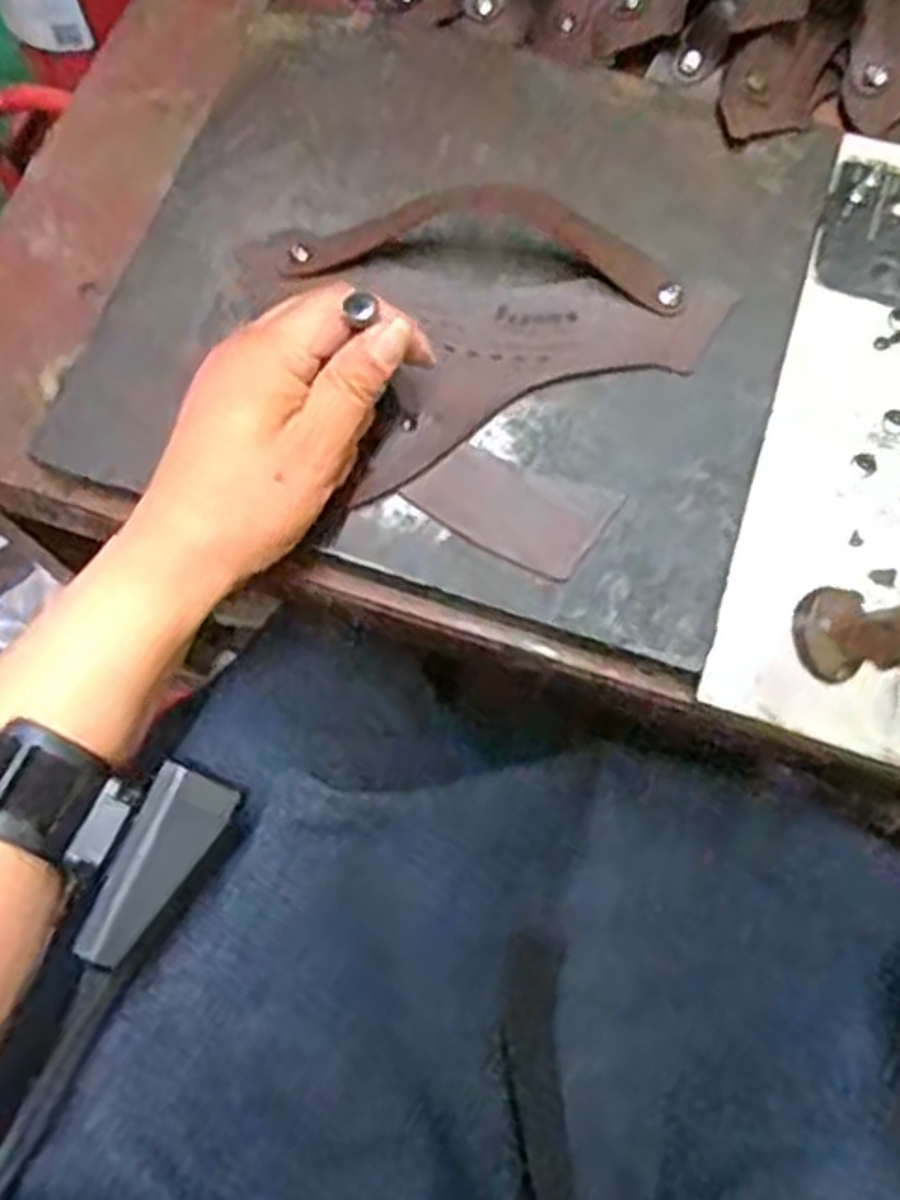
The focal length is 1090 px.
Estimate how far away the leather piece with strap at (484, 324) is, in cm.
48.8
